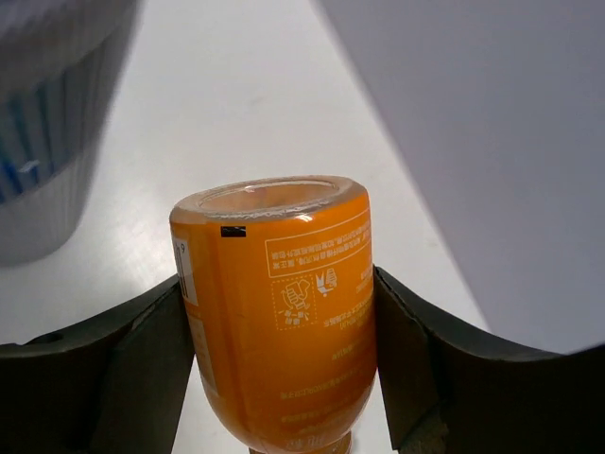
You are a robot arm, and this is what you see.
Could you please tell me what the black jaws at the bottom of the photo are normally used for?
They are normally used for gripping and holding objects.
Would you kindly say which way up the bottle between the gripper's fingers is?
Upside down
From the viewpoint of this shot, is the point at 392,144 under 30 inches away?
Yes.
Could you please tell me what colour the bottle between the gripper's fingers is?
The bottle between the gripper's fingers is orange.
